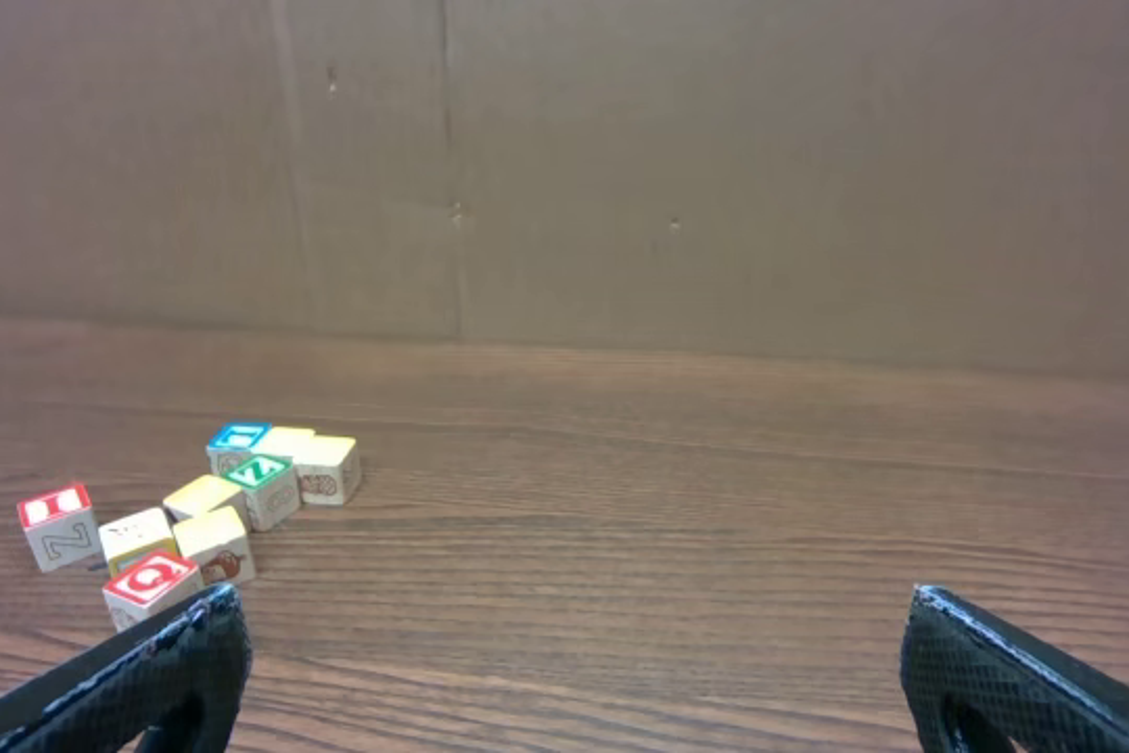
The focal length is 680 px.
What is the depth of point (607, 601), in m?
0.35
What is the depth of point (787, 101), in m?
0.54
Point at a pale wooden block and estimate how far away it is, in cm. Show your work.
Pixel: (59, 523)
Endpoints: (48, 492), (73, 561)
Size in pixels = √((73 − 48)² + (561 − 492)²) = 73 px
Actual size ≈ 4.0 cm
Depth = focal length × actual size / size in pixels = 680 × 4.0 / 73 = 37.3 cm
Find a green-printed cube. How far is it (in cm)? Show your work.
Pixel: (268, 480)
Endpoints: (251, 458), (283, 517)
Size in pixels = √((283 − 251)² + (517 − 458)²) = 67 px
Actual size ≈ 4.0 cm
Depth = focal length × actual size / size in pixels = 680 × 4.0 / 67 = 40.6 cm
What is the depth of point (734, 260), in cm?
59.4
